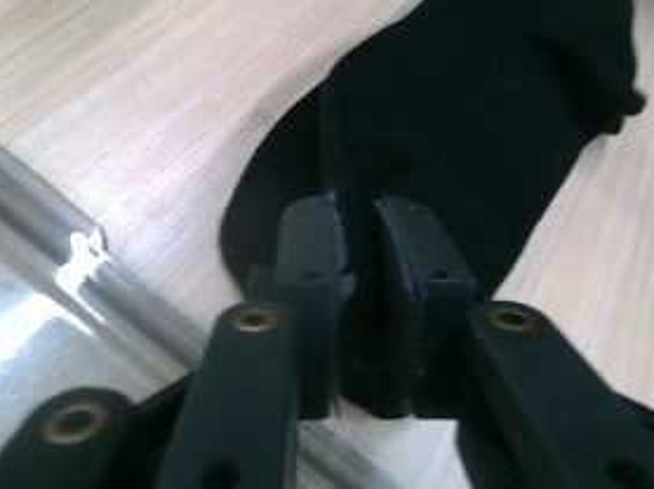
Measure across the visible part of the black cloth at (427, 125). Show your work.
Physical span ~ 8.4 cm
Edge pixels: (342, 59), (541, 213)
Apparent span = sqrt((541 - 342)**2 + (213 - 59)**2) = 252 px
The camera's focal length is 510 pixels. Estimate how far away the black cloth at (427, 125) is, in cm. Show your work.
Depth = focal length * physical span / apparent span = 510 * 8.4 / 252 = 17.0 cm
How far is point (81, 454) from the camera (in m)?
0.052
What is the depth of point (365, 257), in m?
0.102
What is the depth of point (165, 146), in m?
0.137
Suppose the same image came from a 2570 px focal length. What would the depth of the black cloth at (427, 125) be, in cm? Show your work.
Depth = focal length * physical span / apparent span = 2570 * 8.4 / 252 = 85.7 cm
